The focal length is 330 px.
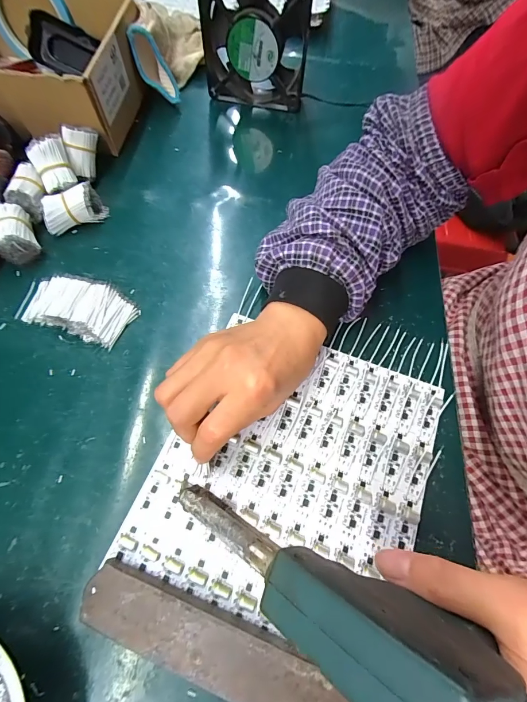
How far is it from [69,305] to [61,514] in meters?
0.171

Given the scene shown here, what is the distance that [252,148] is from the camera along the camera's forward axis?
19.52 inches

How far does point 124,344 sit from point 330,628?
25.5 cm

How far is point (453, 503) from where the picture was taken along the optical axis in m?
0.251

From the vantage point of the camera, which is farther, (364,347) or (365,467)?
(364,347)

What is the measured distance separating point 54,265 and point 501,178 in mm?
394

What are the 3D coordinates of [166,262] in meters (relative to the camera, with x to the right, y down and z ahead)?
(-0.099, -0.090, 0.339)

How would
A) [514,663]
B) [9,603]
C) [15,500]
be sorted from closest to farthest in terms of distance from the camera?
[514,663] → [9,603] → [15,500]

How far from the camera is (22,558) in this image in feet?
0.747

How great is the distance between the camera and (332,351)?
297 mm

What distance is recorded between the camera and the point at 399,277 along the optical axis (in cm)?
32.9

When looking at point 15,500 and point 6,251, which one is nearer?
point 15,500

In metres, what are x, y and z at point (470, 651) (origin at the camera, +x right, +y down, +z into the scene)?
(0.074, 0.108, 0.119)

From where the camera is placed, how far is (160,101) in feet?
1.399

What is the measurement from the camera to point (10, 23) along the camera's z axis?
1.359 ft

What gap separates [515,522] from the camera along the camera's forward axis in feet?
1.018

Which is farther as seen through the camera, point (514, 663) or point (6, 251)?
point (6, 251)

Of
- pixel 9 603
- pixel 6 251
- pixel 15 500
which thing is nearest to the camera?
pixel 9 603

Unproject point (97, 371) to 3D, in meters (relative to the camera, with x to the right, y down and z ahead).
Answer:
(-0.143, 0.018, 0.287)

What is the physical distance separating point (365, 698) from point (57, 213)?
405mm

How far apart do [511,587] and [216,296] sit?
0.282 m

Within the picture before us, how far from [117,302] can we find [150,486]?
6.47 inches

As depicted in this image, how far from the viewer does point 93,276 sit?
326 millimetres
